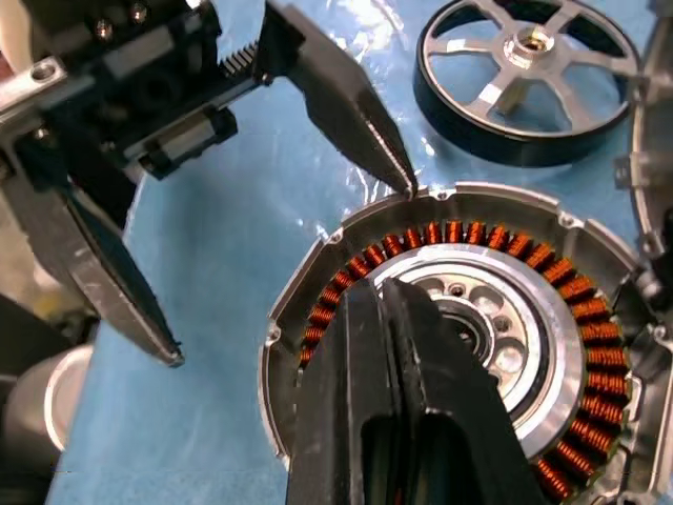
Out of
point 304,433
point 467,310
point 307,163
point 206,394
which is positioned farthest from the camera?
point 307,163

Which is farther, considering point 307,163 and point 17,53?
point 307,163

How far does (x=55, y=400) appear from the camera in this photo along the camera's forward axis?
0.245 m

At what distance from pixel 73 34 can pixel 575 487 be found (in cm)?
15.2

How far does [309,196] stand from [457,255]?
0.099 m

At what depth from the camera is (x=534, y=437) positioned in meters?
0.090

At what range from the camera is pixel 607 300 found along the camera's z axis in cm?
10.5

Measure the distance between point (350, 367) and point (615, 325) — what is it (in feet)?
0.243

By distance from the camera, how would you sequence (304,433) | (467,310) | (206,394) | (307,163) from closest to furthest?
(304,433), (467,310), (206,394), (307,163)

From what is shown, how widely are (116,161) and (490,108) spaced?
5.01 inches

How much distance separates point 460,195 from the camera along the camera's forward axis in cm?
12.2

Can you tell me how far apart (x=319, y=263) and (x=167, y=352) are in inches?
1.87

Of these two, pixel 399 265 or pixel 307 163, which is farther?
pixel 307 163

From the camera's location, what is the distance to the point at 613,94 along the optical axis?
17.6 cm

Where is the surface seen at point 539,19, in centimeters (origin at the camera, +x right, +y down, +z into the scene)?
(8.9, -10.1, 17.8)

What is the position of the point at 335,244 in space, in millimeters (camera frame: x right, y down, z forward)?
(1, -3, 124)

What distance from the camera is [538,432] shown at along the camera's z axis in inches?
3.55

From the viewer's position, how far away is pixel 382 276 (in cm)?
11.7

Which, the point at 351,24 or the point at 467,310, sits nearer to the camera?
the point at 467,310

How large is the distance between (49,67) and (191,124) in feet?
0.132

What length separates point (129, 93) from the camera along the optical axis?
119 mm

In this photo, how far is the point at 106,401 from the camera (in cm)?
16.9

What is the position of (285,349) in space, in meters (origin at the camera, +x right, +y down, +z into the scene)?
(-0.013, 0.026, 0.114)
